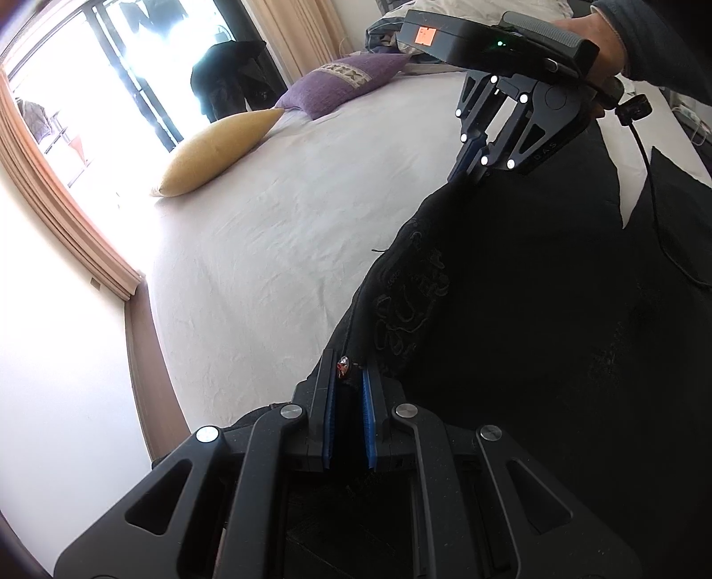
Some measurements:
Given 0.03 metres, is the spot at [425, 415] nearer the camera than that? -> no
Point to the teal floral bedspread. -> can't see any teal floral bedspread
Find a yellow pillow. Give the pixel, then the depth in m. -> [218, 151], 0.674 metres
Point to a dark garment. -> [231, 75]
Where in the image can you see a purple pillow? -> [342, 85]
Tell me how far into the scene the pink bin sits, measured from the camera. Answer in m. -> not visible
Need depth of the white bed at pixel [288, 222] from the camera. Answer in m. -> 0.428 metres
